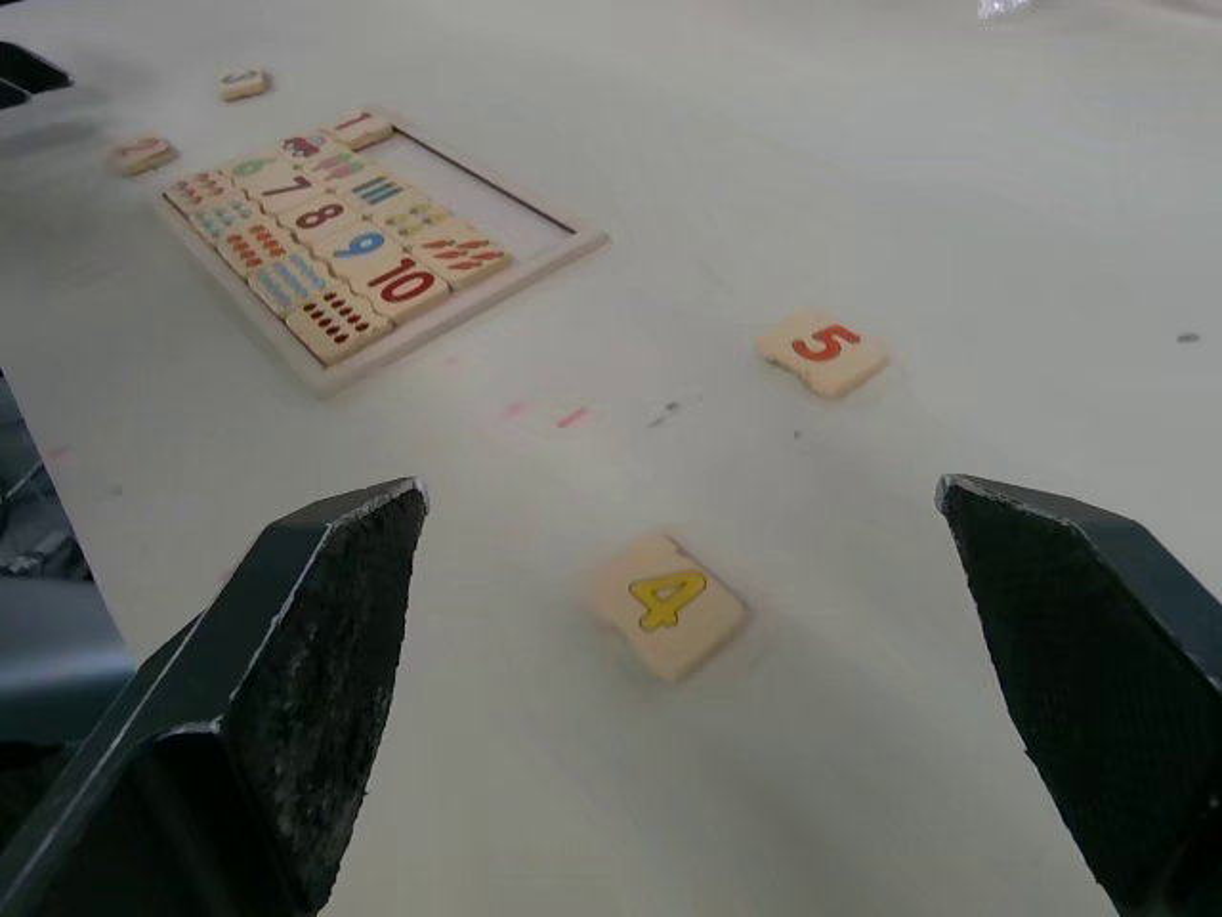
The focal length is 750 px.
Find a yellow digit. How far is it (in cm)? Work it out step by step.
Location: (669, 593)
Endpoints: (666, 576), (676, 625)
Apparent size = √((676 − 666)² + (625 − 576)²) = 50 px
Actual size ≈ 1.3 cm
Distance from the camera = focal length × actual size / apparent size = 750 × 1.3 / 50 = 19.5 cm
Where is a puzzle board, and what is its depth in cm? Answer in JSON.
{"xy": [409, 230], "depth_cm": 30.9}
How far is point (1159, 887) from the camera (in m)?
0.063
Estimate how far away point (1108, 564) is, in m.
0.069
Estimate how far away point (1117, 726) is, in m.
0.067
